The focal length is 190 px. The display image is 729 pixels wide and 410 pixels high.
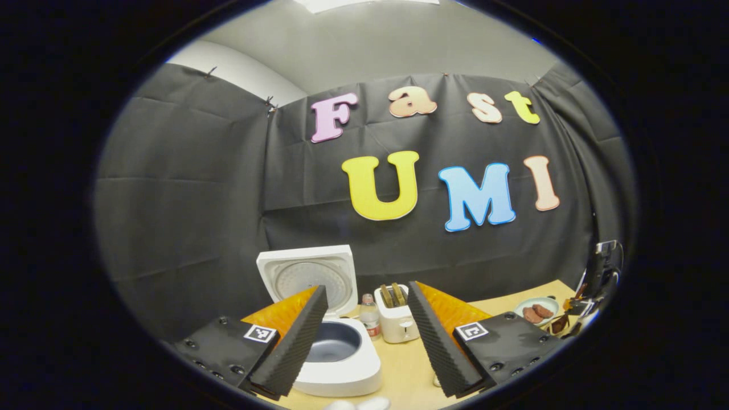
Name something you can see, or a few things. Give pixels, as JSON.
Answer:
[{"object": "rice cooker", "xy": [342, 352]}]

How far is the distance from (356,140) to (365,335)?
916mm

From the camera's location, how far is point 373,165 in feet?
2.681

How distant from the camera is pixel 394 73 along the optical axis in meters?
1.893

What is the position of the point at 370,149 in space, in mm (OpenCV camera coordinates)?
(26, -321, 844)

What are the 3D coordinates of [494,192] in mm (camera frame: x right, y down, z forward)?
(575, -75, 661)

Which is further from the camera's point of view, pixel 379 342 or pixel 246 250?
pixel 246 250

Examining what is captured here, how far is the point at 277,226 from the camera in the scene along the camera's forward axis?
36.68 inches

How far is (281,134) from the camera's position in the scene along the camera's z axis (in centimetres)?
100.6

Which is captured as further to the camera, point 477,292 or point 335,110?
point 335,110

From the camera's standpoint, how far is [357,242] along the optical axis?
0.829 metres

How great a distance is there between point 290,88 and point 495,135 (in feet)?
9.046

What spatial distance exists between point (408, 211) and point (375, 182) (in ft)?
0.700

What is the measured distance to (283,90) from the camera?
6.139ft

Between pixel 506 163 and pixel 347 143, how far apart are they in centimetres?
80.3

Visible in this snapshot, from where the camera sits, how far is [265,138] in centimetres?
103.2

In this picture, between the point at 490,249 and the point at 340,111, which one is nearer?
the point at 490,249

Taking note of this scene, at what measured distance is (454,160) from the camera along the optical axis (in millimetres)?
729
